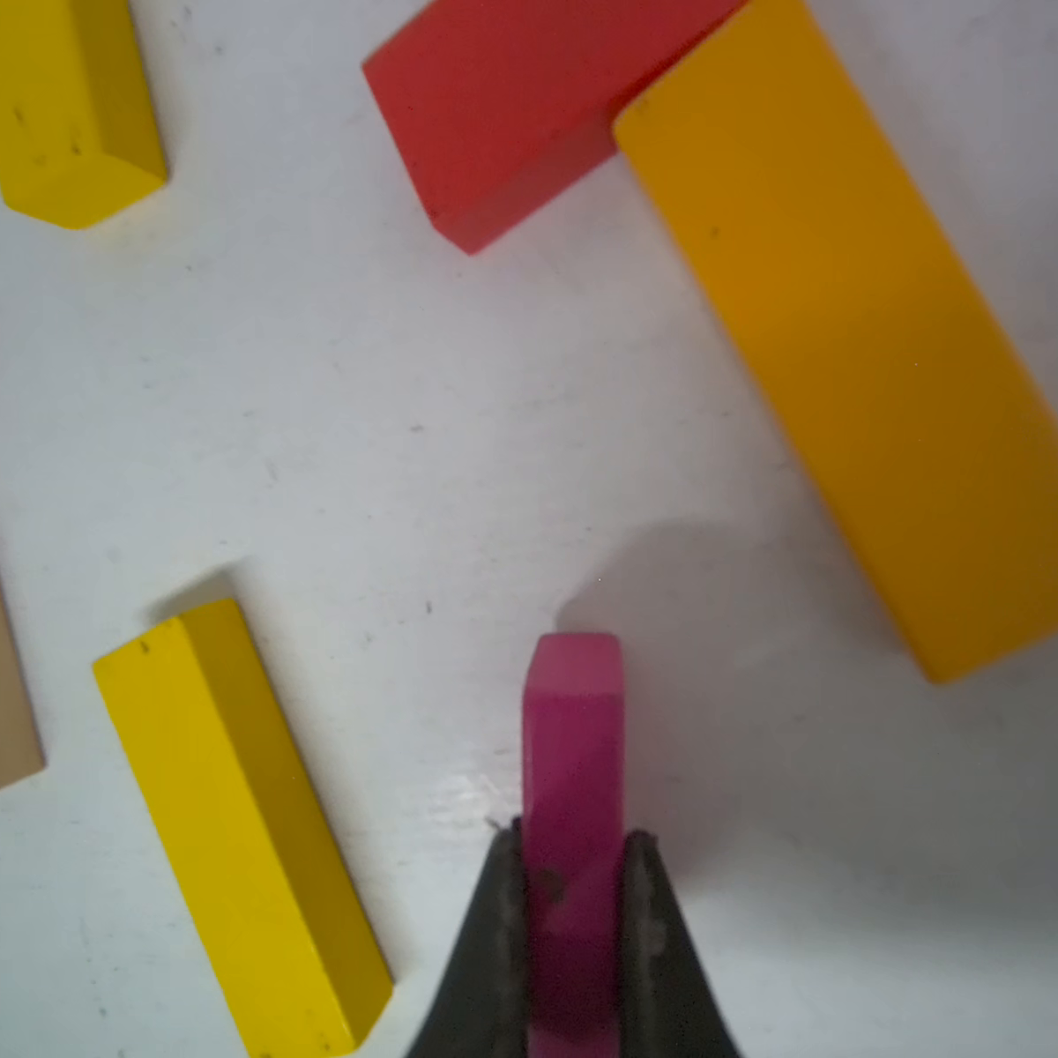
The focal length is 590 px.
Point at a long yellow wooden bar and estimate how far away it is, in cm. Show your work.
Position in the image: (234, 824)
Edge pixels: (174, 871), (322, 809)
Size in pixels = √((322 − 174)² + (871 − 809)²) = 160 px
Actual size ≈ 3.2 cm
Distance from the camera = focal length × actual size ÷ size in pixels = 590 × 3.2 ÷ 160 = 11.8 cm
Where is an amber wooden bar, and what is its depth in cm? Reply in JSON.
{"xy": [882, 338], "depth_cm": 8.2}
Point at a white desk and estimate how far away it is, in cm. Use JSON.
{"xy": [359, 440], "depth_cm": 11.8}
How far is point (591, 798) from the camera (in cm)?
7.8
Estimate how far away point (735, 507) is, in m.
0.102
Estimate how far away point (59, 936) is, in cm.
16.0
